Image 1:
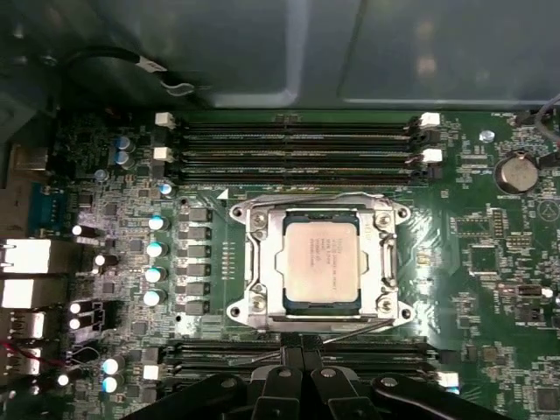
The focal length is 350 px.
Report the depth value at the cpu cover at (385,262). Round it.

19cm

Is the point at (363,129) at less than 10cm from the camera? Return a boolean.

false

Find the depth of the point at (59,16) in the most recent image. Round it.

14cm

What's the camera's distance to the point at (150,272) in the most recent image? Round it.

19cm

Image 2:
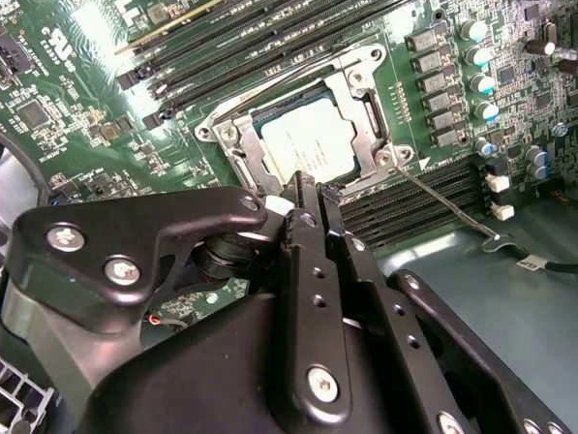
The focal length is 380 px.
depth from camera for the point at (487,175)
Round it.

21cm

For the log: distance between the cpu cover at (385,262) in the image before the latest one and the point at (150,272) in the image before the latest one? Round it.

13cm

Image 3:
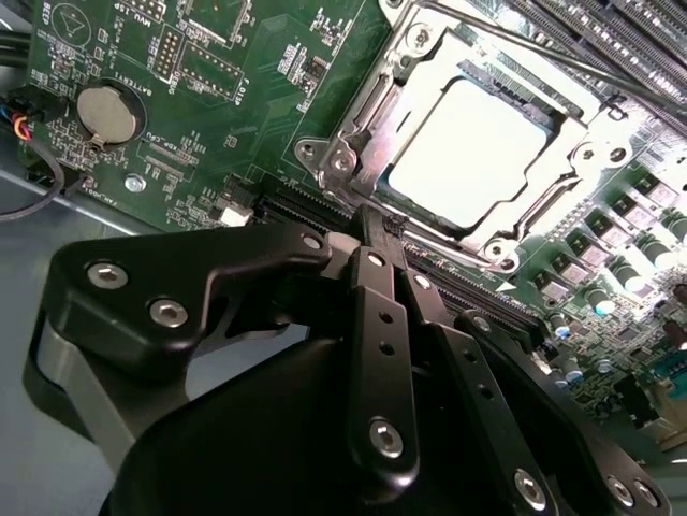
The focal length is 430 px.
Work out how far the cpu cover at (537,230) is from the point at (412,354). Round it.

9cm

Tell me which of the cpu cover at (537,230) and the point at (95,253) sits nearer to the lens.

the point at (95,253)

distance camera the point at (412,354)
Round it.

10cm

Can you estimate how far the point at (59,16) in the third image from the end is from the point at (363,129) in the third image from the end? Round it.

15cm

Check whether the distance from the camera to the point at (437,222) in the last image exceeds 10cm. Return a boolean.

true

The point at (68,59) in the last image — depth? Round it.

14cm

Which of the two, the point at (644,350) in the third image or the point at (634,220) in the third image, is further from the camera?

the point at (644,350) in the third image

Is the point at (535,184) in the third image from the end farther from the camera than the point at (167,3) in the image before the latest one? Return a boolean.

true

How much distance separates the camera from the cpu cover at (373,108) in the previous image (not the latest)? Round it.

20cm

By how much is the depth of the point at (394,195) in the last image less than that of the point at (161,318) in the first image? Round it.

4cm

